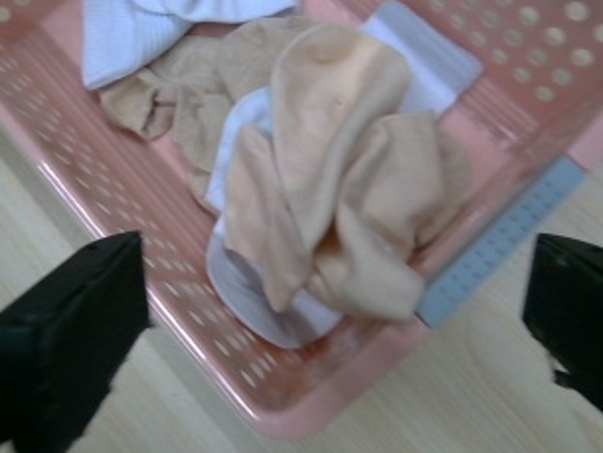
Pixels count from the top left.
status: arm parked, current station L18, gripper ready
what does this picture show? a pink plastic basket with holes in its sides, holding some tan and white socks or similar bits of fabric, with two dark gripper fingers at the edges of the view.
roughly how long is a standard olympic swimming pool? an olympic swimming pool is 50 metres long.
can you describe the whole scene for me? a pink perforated basket sits at an angle on a pale wood-look surface, with crumpled tan and white cloth items that look like socks inside. a light blue-grey strip with a row of dots lies along one edge of the basket. dark gripper fingers poke in from the left and right, and the picture is a bit blurry.
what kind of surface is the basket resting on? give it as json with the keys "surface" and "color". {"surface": "wood-look", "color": "pale beige"}
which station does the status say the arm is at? the arm is at station L18.
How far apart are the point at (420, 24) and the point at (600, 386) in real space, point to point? 22.1 cm
